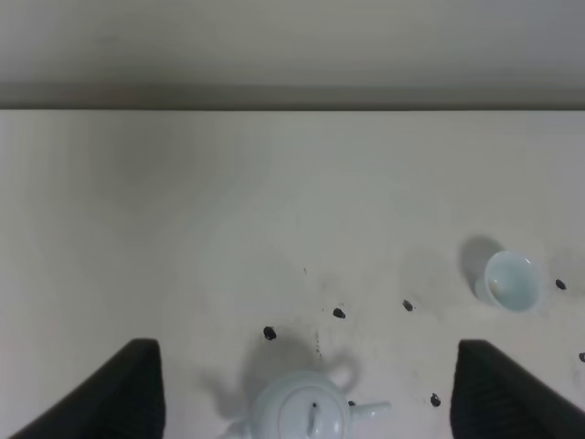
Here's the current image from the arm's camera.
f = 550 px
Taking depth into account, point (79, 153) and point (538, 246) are four hundred forty-nine millimetres apart.
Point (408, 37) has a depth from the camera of five hundred thirty-one millimetres.
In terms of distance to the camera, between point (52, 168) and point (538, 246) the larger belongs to point (538, 246).
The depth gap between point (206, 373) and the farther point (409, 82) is one hundred seventy-four millimetres.
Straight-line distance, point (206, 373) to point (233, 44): two hundred eighty-three millimetres.
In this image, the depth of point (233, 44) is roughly four hundred ninety-five millimetres.
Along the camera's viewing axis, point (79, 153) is four hundred sixty-four millimetres out.
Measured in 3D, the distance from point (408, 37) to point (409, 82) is eighty-seven millimetres.
